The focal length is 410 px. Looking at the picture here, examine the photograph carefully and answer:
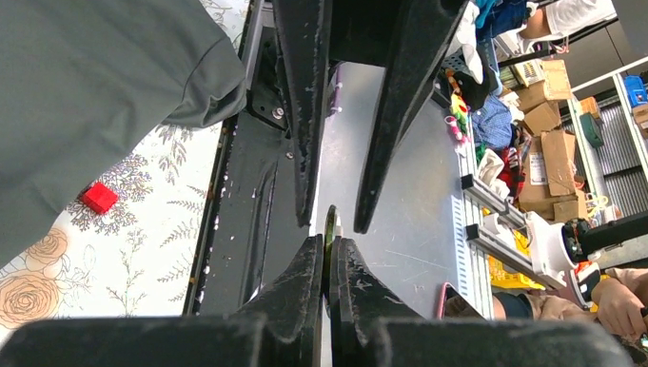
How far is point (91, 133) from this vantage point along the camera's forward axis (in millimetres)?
346

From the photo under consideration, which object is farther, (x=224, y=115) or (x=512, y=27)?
(x=512, y=27)

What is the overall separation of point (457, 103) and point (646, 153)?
132.82 inches

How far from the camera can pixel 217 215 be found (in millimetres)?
415

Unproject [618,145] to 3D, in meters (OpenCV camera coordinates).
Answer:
(2.740, -0.350, 3.674)

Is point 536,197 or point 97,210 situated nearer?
point 97,210

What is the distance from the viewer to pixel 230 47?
45.2 cm

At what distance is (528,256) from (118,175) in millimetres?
875

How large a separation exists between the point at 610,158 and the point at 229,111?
4.282 m

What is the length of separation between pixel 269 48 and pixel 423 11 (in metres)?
0.440

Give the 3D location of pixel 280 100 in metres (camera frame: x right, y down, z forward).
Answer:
(-0.054, -0.103, 0.516)

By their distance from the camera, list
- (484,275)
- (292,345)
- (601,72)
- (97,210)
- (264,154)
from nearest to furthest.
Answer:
(292,345) → (97,210) → (264,154) → (484,275) → (601,72)

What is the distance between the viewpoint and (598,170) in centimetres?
373.4

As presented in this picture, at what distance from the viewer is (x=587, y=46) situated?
3.926 meters

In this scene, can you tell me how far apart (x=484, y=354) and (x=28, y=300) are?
0.346 metres

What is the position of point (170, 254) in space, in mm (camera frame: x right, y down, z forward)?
(-137, 64, 369)

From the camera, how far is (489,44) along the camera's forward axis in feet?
3.096

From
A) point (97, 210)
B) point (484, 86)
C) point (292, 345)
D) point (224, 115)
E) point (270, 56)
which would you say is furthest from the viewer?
point (484, 86)

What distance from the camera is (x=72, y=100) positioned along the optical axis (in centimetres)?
34.8

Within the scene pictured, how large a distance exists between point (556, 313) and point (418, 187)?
1.394 feet

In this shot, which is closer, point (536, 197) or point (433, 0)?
point (433, 0)

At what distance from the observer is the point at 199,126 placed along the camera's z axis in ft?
1.393

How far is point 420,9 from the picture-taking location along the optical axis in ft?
0.381
